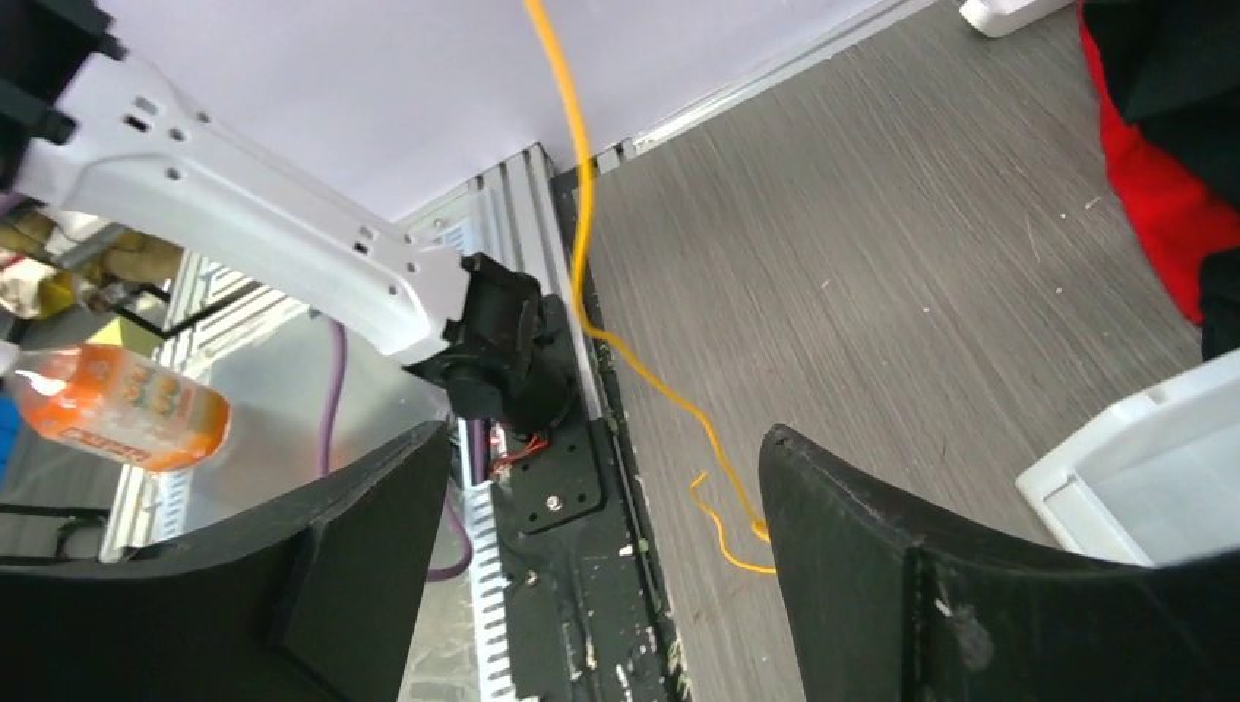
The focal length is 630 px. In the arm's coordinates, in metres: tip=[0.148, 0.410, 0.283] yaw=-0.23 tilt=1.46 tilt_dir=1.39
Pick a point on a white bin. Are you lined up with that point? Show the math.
White bin: at (1129, 490)
Where the gripper would land if lowered straight down: (795, 626)
Error right in the picture ≈ 0.176 m
Error up in the picture ≈ 0.050 m
Picture right, in the arm's axes = (cos(yaw), sin(yaw)) = (cos(-0.23), sin(-0.23)) = (0.974, -0.228)
Picture up, in the arm's axes = (-sin(yaw), cos(yaw)) = (0.228, 0.974)
Move = error right · picture right + error up · picture up = 0.176 · (0.974, -0.228) + 0.050 · (0.228, 0.974) = (0.183, 0.009) m
Target = tip + move = (0.148, 0.410) + (0.183, 0.009) = (0.331, 0.419) m
Length of the move = √(0.183² + 0.009²) = 0.183 m
Lined up (within 0.02 m)? 0.183 ≥ 0.02, so no
